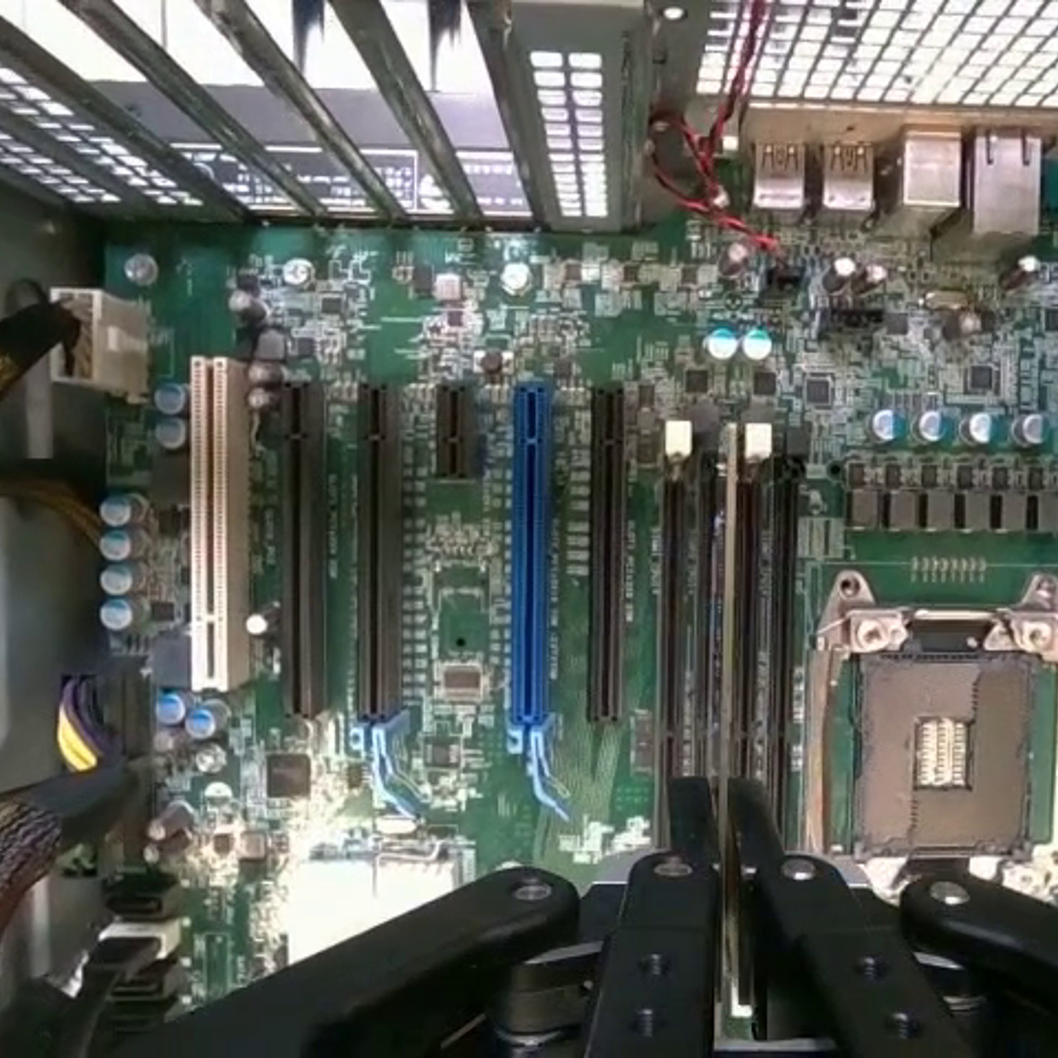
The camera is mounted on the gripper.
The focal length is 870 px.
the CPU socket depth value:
24.4 centimeters
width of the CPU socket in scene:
4.8 centimeters
